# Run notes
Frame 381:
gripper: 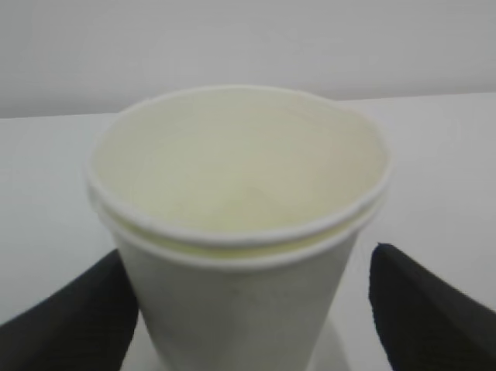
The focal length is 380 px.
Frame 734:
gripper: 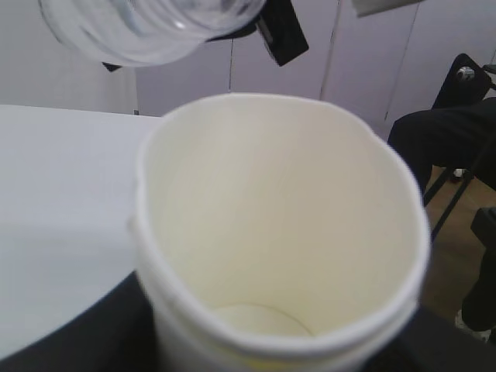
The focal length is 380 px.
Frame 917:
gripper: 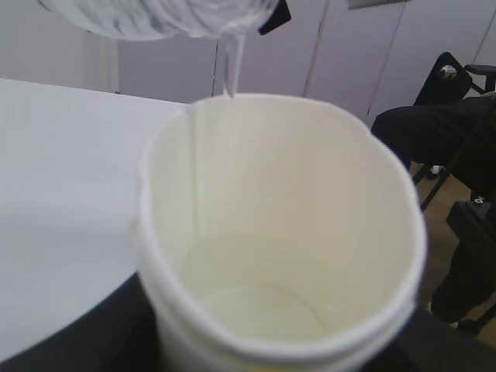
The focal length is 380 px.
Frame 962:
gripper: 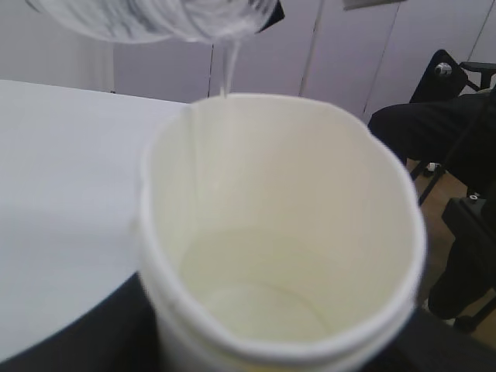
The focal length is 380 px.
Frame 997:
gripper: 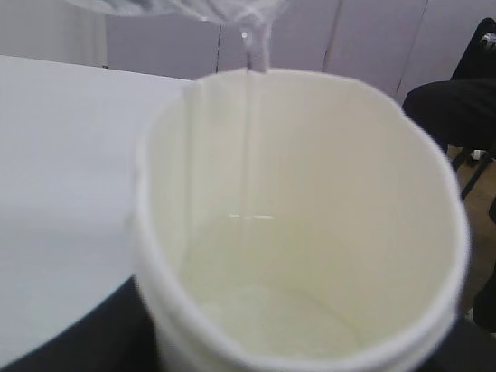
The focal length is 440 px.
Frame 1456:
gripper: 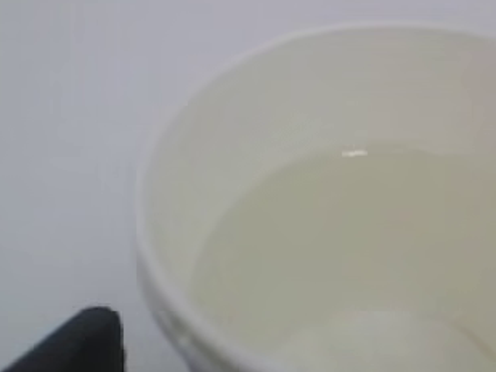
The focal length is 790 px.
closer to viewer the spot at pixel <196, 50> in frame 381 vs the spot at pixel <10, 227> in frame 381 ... The spot at pixel <10, 227> in frame 381.
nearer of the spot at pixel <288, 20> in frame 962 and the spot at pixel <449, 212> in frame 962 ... The spot at pixel <449, 212> in frame 962.
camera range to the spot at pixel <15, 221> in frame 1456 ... 23 centimeters.
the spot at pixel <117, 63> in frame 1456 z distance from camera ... 29 centimeters.
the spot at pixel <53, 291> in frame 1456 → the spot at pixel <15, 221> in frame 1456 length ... 3 centimeters.
